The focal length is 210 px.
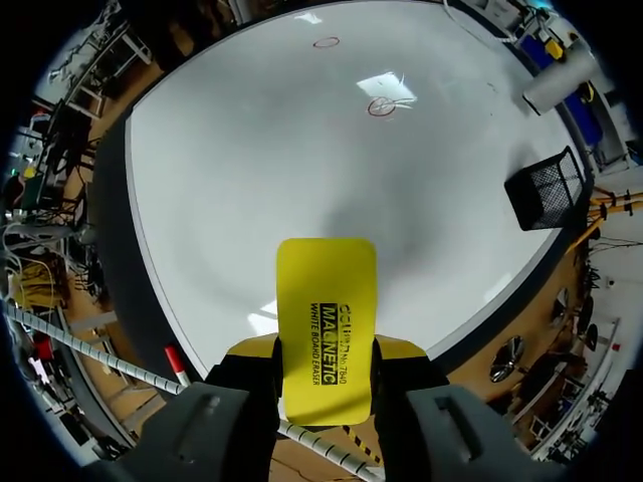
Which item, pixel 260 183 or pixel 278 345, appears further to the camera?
pixel 260 183

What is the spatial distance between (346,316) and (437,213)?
16.1 centimetres

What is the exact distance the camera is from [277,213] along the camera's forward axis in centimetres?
19.8

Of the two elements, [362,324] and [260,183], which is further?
[260,183]

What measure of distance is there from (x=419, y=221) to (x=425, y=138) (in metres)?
0.097

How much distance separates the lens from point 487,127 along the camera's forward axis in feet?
0.631

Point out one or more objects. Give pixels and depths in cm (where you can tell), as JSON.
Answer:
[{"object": "holder", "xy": [543, 190]}, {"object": "eraser", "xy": [327, 325], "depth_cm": 8.9}]

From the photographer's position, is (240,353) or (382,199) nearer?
(240,353)

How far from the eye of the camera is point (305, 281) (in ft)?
0.301

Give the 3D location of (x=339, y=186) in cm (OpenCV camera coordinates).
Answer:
(1.2, -5.7, 19.7)

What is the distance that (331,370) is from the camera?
0.282 ft

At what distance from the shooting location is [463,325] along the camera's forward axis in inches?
7.56

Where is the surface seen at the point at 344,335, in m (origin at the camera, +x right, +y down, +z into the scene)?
(0.008, 0.040, 0.088)

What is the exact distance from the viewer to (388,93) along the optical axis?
197mm

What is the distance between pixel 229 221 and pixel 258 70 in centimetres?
21.3

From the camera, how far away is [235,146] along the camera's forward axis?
201mm

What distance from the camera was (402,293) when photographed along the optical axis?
7.64 inches

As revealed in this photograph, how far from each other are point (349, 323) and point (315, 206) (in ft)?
0.431
